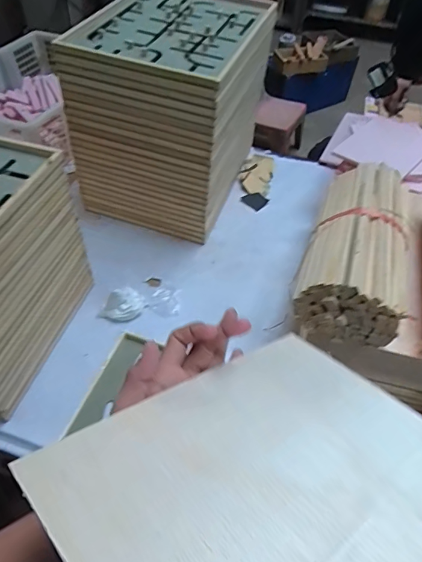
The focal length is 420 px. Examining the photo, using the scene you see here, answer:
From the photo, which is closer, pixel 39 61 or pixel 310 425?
pixel 310 425

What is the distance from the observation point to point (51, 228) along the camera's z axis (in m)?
0.647

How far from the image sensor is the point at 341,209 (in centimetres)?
66.9

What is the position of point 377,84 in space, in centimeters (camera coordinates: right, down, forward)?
(42.5, -50.2, 108.3)

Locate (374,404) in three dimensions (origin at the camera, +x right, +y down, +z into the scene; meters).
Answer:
(0.143, 0.108, 0.371)

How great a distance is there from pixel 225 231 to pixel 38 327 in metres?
0.484

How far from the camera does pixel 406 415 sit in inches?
14.53

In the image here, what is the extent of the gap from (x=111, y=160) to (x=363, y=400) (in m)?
0.702

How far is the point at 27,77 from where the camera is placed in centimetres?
125.7

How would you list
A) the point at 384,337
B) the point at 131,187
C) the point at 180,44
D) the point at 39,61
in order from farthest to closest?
1. the point at 39,61
2. the point at 131,187
3. the point at 180,44
4. the point at 384,337

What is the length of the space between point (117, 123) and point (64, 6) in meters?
1.119

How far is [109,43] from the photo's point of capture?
78.3 centimetres

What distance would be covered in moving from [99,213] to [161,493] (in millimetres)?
821

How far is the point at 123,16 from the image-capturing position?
837 mm

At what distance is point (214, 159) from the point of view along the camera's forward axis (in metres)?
0.791

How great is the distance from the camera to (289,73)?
256.3 centimetres

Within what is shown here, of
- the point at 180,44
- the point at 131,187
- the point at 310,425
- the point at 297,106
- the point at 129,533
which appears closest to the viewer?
the point at 129,533

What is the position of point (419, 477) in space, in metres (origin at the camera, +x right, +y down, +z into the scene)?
(0.151, 0.143, 0.310)

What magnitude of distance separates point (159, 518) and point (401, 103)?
1.336 meters

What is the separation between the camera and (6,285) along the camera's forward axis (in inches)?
22.77

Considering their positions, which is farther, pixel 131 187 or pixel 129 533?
pixel 131 187

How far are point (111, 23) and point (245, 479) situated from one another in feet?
2.832

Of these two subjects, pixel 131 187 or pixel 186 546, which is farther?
pixel 131 187
